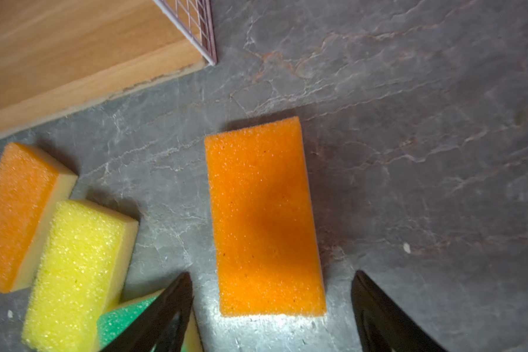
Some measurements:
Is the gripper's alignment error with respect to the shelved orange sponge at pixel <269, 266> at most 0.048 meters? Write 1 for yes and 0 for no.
1
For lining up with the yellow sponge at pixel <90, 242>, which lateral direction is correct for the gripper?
left
